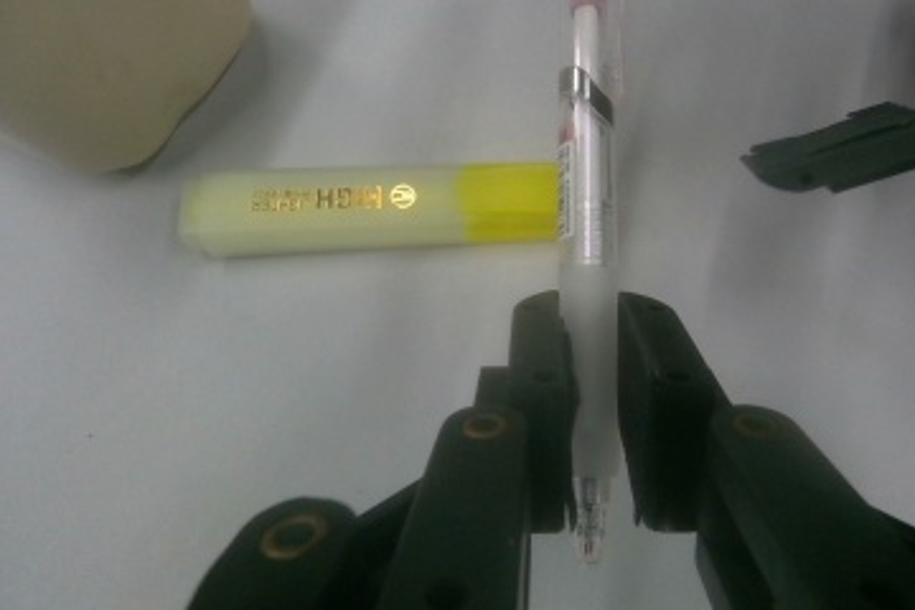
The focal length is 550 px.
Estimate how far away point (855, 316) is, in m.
0.184
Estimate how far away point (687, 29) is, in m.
0.207
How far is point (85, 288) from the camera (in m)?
0.160
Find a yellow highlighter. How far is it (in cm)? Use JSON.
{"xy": [275, 209], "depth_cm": 15.8}
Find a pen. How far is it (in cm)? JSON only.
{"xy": [585, 280], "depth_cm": 9.1}
